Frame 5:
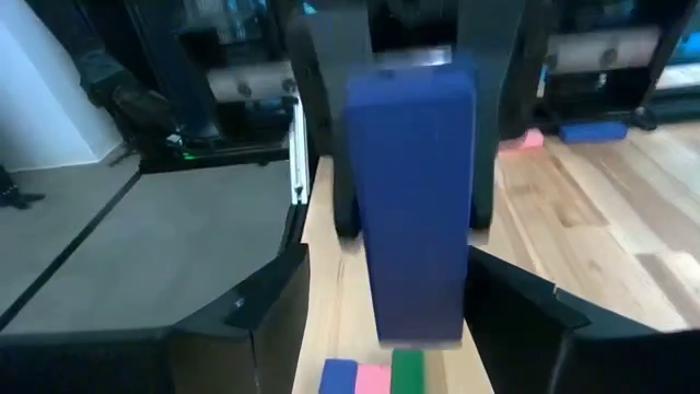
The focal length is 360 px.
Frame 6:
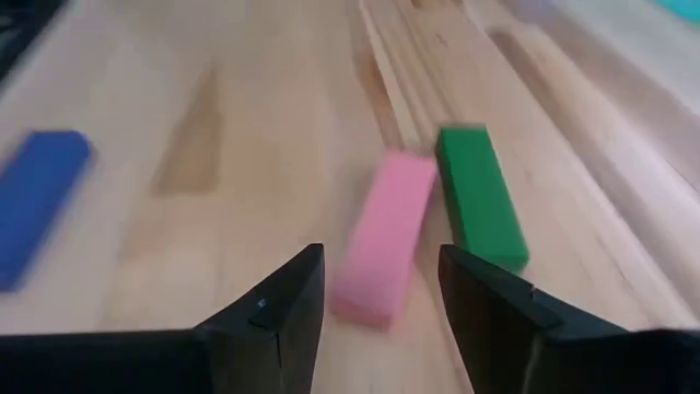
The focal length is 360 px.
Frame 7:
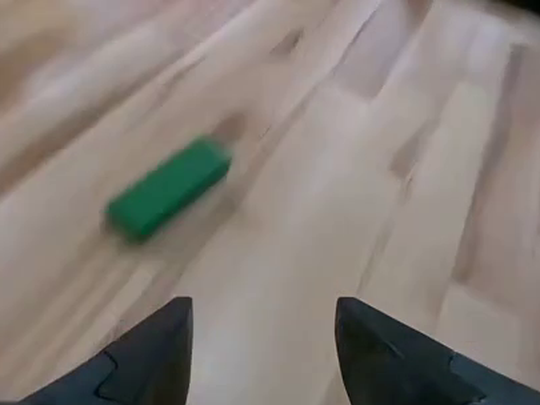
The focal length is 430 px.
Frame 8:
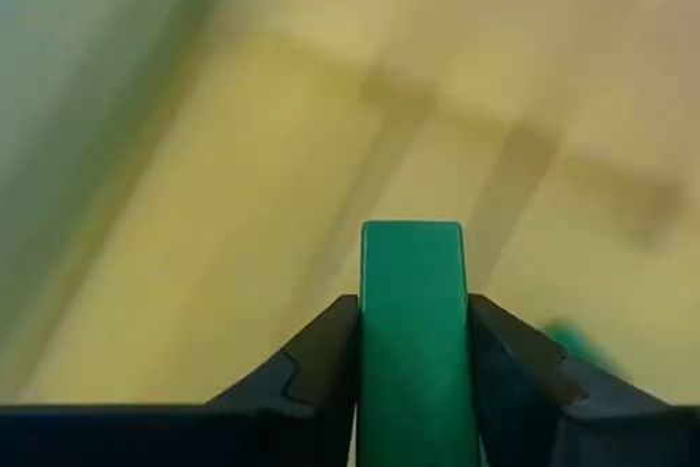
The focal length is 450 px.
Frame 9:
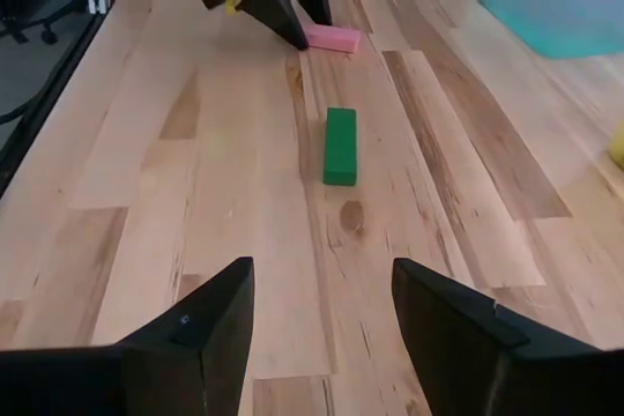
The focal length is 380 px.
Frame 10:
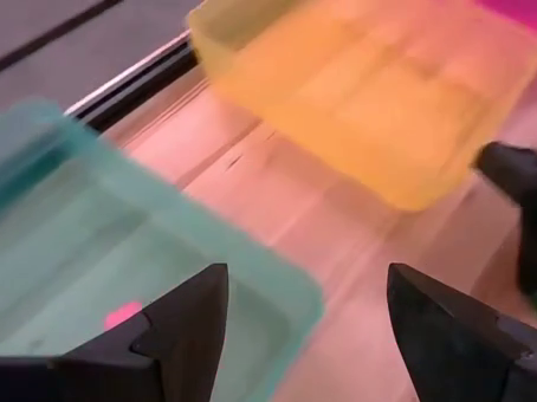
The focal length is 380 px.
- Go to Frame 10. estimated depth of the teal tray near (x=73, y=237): 30 centimeters
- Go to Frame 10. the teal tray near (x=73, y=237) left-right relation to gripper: Left
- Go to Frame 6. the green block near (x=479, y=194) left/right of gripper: Right
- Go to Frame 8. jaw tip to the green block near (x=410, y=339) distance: 2 centimeters
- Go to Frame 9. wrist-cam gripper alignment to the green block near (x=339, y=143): 2 centimeters to the right and 0 centimeters up
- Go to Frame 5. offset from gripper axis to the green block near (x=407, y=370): 2 centimeters to the right and 14 centimeters down
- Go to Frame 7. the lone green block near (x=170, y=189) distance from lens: 22 centimeters
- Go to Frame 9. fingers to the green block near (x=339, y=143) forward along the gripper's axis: 19 centimeters
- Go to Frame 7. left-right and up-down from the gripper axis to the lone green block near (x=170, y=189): 4 centimeters to the left and 1 centimeter up
